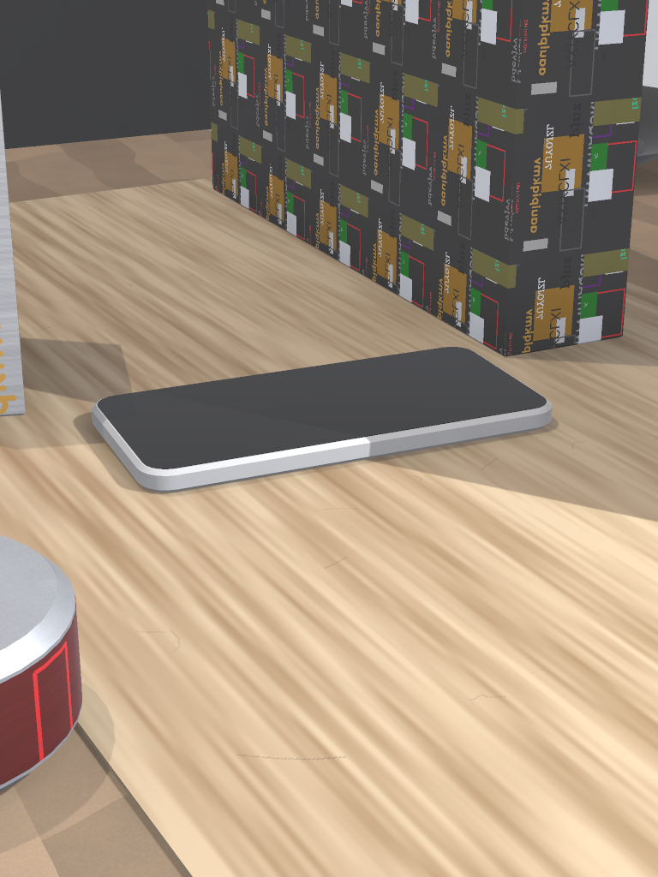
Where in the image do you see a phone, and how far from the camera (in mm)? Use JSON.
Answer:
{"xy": [314, 417], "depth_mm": 538}

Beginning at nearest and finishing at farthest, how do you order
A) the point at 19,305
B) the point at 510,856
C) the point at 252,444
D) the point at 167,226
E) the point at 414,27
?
the point at 510,856, the point at 252,444, the point at 414,27, the point at 19,305, the point at 167,226

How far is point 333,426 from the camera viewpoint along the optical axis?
531 mm

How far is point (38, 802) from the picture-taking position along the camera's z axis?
13.79 inches

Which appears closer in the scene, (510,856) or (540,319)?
(510,856)

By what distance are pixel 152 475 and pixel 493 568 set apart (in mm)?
116

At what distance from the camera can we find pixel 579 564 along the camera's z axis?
0.454 meters

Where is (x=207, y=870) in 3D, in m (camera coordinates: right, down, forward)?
(-0.025, 0.090, 0.326)

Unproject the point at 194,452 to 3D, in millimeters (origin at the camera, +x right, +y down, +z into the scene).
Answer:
(-44, 5, 509)

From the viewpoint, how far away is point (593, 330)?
63.3cm

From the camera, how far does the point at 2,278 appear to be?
1.774 feet

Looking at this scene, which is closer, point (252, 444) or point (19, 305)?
point (252, 444)

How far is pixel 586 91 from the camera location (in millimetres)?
591

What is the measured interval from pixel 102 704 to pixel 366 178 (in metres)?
0.373

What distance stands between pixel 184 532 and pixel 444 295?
8.72 inches

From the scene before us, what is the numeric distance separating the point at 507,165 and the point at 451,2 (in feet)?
0.237

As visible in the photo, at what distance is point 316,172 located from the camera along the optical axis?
2.454 ft

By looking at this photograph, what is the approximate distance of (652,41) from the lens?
373.9 cm
